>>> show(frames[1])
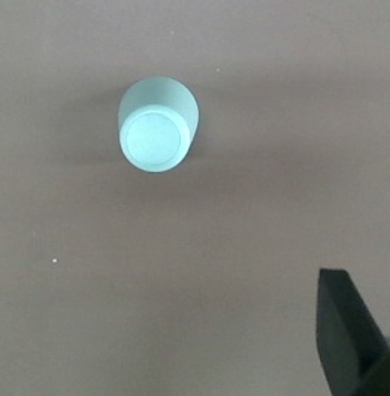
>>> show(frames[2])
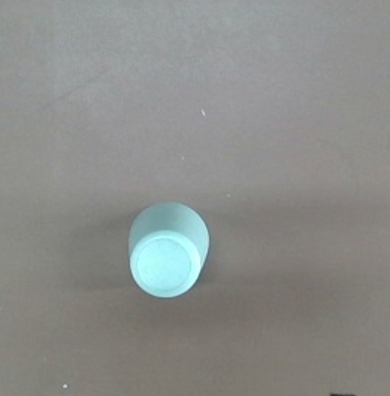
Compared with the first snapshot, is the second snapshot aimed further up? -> yes
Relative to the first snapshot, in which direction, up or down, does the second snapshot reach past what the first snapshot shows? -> up
